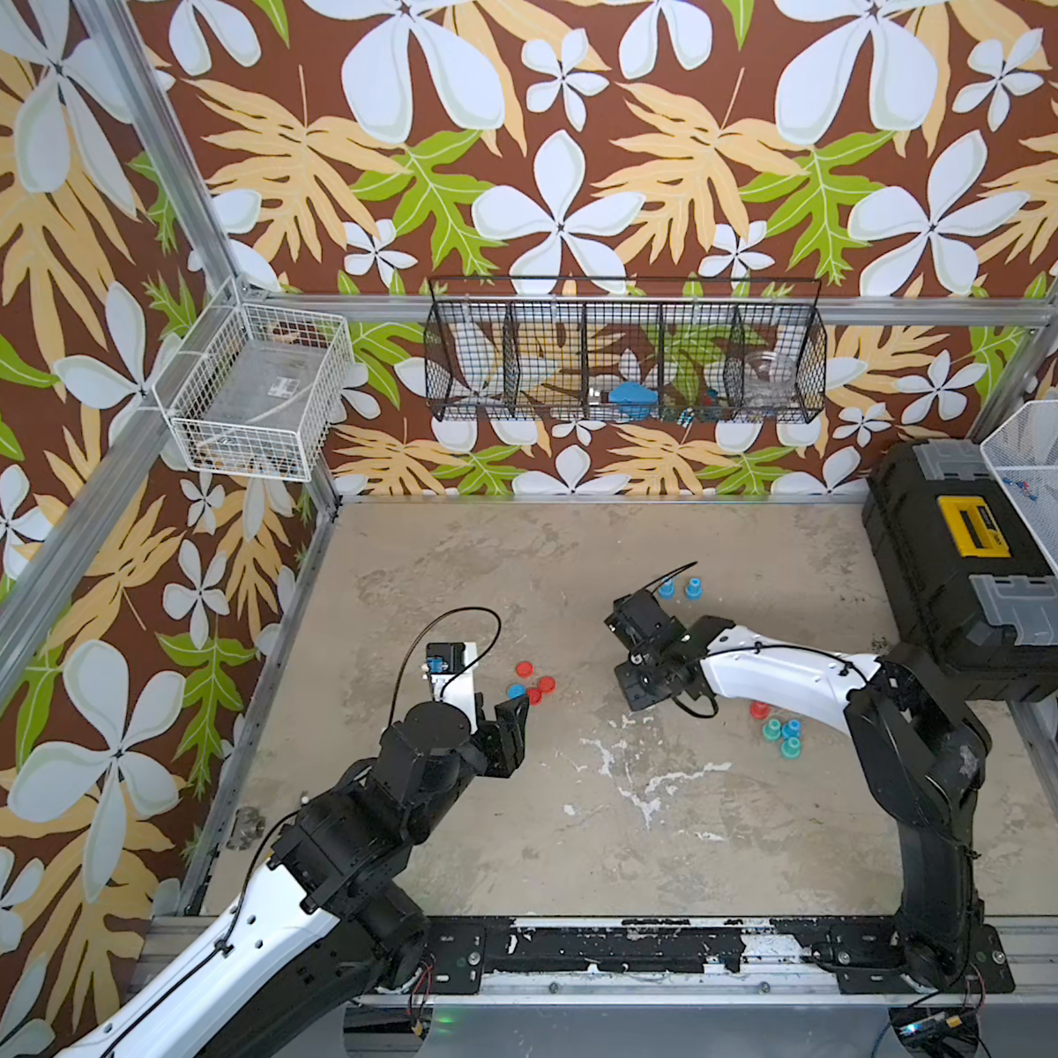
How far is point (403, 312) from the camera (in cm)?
92.4
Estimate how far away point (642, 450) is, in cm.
118.2
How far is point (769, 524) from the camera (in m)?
1.205
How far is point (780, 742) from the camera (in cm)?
92.2
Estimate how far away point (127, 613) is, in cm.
74.2
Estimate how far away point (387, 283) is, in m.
0.938
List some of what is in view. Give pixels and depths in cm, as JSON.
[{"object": "black base rail", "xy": [846, 957], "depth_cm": 75.5}, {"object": "black toolbox", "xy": [976, 605], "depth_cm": 86.2}, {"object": "black wire basket", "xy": [588, 349], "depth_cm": 99.0}, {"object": "white wire basket", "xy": [255, 391], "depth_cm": 87.0}]
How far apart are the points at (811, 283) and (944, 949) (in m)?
0.834
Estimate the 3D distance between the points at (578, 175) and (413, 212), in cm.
22.6
